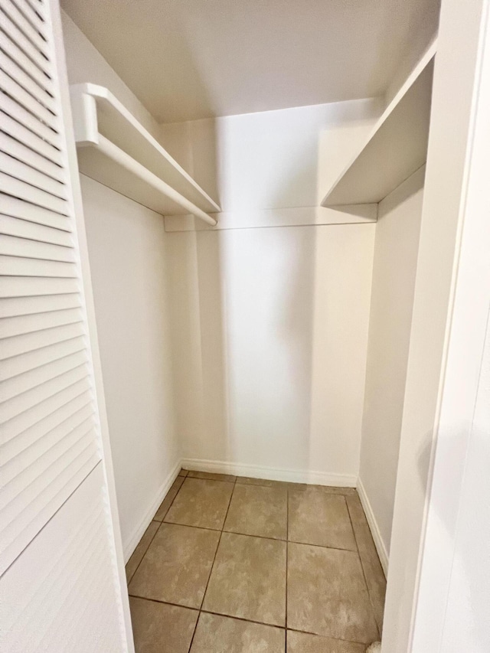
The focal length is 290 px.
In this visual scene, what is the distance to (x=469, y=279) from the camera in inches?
21.0

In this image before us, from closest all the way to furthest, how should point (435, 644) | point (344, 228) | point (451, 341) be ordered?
point (451, 341) → point (435, 644) → point (344, 228)

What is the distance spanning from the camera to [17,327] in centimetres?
55

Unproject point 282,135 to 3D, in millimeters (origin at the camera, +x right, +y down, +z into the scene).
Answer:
(213, -1098, 1646)

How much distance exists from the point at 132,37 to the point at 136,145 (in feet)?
1.72

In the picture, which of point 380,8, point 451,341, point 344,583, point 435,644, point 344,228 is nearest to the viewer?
point 451,341

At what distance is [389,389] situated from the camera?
4.62 feet

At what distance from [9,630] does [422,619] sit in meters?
0.88

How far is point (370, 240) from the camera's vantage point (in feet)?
5.44

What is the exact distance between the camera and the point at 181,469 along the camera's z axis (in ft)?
7.00

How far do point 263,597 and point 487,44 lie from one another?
1864mm

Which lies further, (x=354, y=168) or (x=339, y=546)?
(x=339, y=546)

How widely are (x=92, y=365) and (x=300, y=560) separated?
1.43 m

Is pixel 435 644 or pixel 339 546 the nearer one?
pixel 435 644

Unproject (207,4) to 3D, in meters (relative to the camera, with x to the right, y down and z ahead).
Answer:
(-0.13, -1.14, 1.01)

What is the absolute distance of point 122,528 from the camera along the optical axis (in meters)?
1.42

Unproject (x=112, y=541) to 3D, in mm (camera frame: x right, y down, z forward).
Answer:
(-394, 642, 856)

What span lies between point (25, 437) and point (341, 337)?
5.24ft

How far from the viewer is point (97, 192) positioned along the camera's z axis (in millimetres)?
1205

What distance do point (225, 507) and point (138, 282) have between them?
1446mm

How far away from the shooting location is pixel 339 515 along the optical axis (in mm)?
1703

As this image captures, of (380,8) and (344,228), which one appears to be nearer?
(380,8)

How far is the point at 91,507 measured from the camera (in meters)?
0.77
